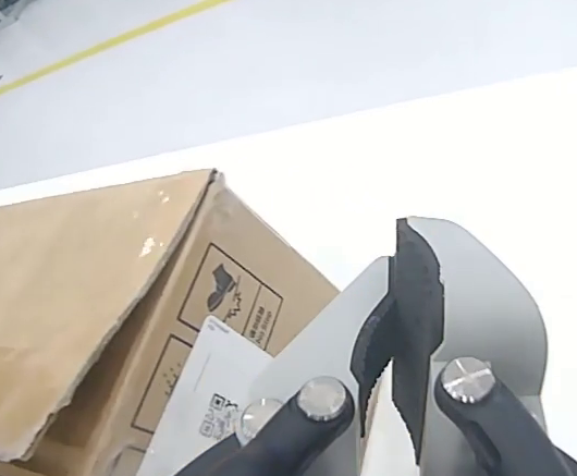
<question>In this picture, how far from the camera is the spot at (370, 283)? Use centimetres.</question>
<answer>11.7 centimetres</answer>
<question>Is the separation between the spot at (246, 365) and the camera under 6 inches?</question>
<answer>No</answer>
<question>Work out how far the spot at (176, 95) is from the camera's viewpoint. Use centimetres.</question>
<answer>224.2 centimetres</answer>
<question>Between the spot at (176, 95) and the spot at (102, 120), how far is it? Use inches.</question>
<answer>18.2 inches</answer>
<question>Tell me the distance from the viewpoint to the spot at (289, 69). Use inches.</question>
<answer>73.5 inches</answer>
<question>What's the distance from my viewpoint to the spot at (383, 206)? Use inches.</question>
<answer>14.9 inches</answer>
